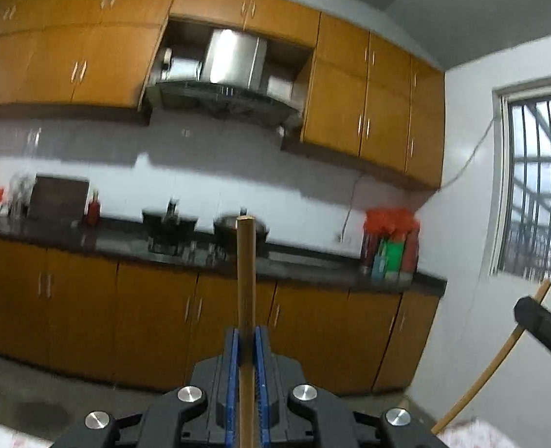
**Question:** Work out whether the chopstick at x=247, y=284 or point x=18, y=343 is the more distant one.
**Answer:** point x=18, y=343

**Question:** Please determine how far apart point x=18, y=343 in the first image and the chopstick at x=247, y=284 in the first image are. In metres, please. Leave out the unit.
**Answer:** 1.75

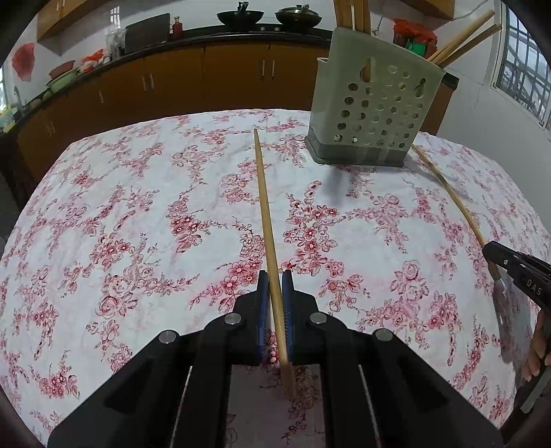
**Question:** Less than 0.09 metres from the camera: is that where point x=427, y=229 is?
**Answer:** No

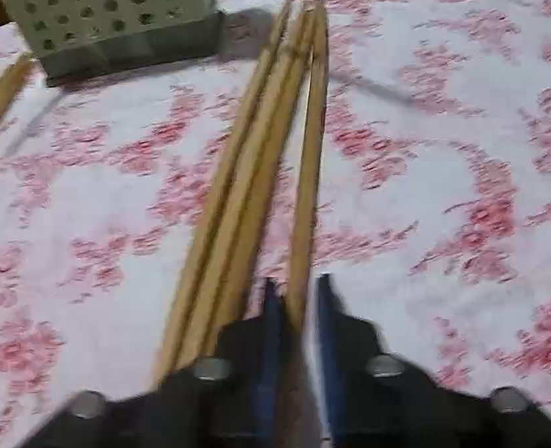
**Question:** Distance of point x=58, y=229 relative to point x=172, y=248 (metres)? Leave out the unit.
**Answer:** 0.06

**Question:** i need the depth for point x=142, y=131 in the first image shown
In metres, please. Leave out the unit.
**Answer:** 1.74

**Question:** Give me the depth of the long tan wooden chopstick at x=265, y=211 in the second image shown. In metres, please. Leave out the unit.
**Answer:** 0.17

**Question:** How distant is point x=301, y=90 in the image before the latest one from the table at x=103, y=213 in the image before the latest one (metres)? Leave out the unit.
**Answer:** 1.35

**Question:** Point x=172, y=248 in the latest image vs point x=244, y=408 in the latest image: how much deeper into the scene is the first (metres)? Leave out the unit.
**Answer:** 0.08

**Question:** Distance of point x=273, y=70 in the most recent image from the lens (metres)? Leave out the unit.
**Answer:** 0.20

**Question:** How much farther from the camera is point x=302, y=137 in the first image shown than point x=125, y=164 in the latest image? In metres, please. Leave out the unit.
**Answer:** 1.48

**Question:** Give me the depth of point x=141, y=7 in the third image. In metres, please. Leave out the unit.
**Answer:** 0.20

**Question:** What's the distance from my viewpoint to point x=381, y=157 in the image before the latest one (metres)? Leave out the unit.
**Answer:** 0.22

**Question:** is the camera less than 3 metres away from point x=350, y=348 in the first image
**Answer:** Yes

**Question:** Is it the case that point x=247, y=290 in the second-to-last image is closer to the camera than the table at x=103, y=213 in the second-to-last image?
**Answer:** Yes

